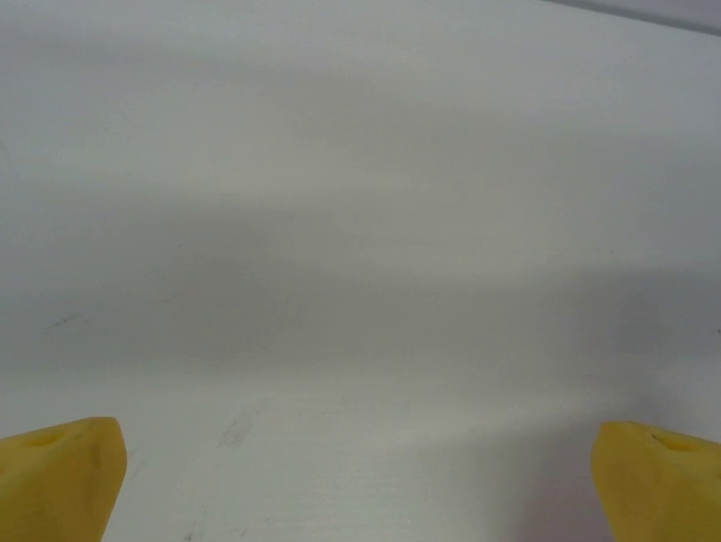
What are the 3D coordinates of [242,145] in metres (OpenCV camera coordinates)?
(-0.076, -0.080, 0.295)

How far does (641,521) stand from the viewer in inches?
3.13

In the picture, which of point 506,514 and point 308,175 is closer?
point 506,514

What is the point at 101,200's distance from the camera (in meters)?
0.255

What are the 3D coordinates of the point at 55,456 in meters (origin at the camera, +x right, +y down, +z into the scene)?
(-0.050, 0.030, 0.074)

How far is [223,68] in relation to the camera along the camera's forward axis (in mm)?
317

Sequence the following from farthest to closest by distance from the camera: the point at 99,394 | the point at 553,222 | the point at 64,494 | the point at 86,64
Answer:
the point at 553,222
the point at 86,64
the point at 99,394
the point at 64,494

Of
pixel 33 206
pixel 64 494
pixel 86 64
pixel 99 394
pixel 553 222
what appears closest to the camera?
pixel 64 494

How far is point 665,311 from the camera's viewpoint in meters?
0.333

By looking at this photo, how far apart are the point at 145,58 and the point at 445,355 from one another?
27.1cm

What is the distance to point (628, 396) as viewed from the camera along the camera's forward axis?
0.971 feet

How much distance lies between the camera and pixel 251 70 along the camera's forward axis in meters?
0.323

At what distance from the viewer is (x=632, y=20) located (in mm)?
480

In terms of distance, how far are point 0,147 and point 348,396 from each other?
0.236 m

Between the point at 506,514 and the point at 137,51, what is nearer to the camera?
the point at 506,514

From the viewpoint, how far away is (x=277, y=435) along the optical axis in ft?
0.761

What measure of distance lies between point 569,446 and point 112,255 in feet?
0.909

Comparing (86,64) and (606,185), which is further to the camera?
(606,185)

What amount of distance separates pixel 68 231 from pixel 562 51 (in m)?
0.426

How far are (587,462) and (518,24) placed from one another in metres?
0.371

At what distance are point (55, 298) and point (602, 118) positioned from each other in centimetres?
42.7

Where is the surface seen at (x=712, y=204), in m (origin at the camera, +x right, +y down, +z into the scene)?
(0.296, -0.056, 0.395)

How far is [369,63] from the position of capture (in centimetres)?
35.6
